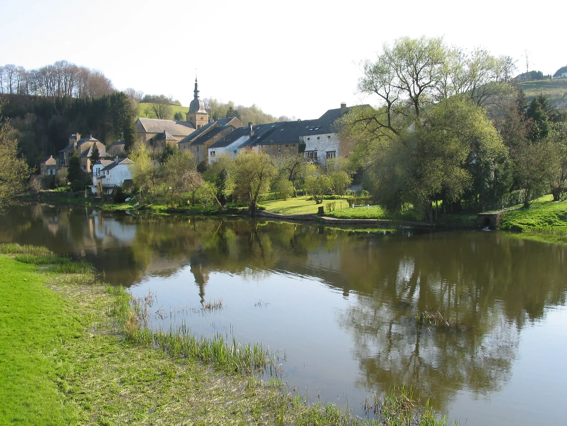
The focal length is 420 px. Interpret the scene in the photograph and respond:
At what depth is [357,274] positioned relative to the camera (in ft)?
56.1

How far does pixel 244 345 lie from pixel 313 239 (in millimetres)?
16640

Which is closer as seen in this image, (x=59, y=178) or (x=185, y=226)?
(x=185, y=226)

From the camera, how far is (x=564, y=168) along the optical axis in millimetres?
30281

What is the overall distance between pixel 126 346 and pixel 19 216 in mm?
40235

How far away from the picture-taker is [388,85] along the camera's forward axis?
29.9m

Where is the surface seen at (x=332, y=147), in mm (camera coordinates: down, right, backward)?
(-8050, 5999, -51781)

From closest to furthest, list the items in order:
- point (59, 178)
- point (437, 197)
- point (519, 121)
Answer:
point (437, 197)
point (519, 121)
point (59, 178)

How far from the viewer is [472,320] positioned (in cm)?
1176

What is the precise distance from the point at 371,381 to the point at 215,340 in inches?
149

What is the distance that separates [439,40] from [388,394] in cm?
2670

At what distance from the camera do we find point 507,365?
30.1 ft

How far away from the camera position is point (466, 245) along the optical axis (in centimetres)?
2209

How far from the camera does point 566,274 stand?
16.3 m

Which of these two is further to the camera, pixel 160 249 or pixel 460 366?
pixel 160 249

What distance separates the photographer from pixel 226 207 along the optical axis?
4284 centimetres

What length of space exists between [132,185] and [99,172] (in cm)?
1058

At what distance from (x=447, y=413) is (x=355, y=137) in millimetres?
26664

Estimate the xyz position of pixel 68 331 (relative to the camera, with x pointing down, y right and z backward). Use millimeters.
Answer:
(2959, -5369, -10461)

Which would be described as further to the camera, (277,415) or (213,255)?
(213,255)

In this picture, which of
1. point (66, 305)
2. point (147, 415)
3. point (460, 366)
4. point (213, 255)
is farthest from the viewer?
point (213, 255)

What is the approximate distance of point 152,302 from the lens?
551 inches

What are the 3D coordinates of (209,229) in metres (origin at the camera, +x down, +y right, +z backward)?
(1.28, -5.76, -32.62)
